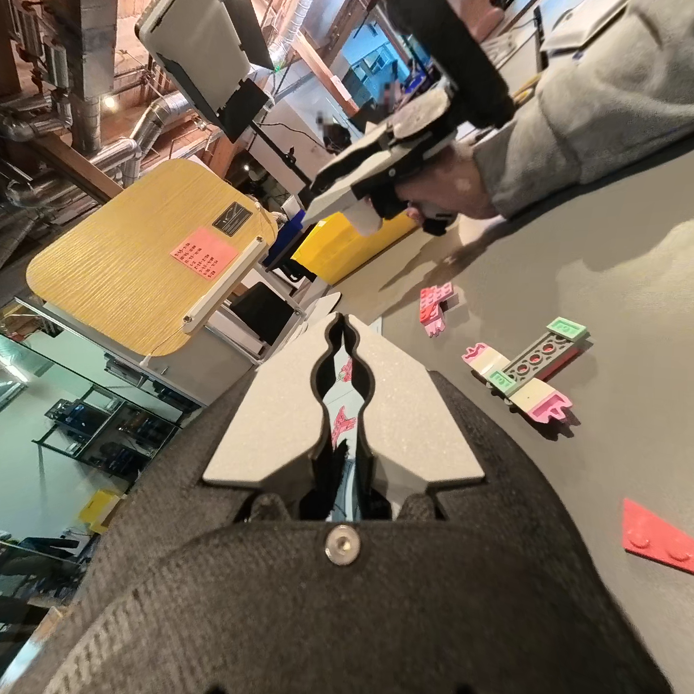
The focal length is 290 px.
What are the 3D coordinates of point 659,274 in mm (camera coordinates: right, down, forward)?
(151, -35, 140)

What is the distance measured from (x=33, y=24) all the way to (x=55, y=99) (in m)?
0.386

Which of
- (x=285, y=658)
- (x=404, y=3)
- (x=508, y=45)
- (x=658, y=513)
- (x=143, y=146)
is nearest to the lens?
(x=285, y=658)

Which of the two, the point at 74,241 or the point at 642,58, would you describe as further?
the point at 74,241

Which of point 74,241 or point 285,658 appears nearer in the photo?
point 285,658

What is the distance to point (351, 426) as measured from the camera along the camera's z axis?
0.245 metres

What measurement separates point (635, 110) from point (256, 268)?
0.506 meters

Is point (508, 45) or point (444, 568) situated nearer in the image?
point (444, 568)

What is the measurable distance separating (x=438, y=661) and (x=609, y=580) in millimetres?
94

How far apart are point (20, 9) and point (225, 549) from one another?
3481mm

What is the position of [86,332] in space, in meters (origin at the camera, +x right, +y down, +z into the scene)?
(-2.926, -0.164, 3.272)

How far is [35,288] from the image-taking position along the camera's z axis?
0.406m

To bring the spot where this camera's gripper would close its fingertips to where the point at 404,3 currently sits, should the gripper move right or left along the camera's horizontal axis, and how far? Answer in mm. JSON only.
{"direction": "right", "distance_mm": 36}

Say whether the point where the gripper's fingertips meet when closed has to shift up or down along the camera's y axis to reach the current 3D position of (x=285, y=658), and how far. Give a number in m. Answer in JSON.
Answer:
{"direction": "down", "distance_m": 0.057}

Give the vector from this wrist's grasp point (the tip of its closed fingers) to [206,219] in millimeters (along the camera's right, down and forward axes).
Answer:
(-251, -211, 366)

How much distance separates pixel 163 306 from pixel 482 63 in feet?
1.552

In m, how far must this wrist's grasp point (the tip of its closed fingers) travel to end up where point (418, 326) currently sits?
0.137

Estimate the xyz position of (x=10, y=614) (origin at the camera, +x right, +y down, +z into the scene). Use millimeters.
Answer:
(-2543, 2024, 2201)

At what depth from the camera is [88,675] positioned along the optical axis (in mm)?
38

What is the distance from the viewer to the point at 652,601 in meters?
0.084

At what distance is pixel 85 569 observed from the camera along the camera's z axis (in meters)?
4.120

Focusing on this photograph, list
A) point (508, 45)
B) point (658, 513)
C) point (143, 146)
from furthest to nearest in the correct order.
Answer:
point (143, 146) → point (508, 45) → point (658, 513)

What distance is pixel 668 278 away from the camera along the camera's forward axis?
0.447ft

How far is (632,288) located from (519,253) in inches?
3.75

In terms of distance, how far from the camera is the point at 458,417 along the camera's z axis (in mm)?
80

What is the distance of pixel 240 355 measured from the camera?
4.375m

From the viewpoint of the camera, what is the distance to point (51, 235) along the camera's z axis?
3.235 metres
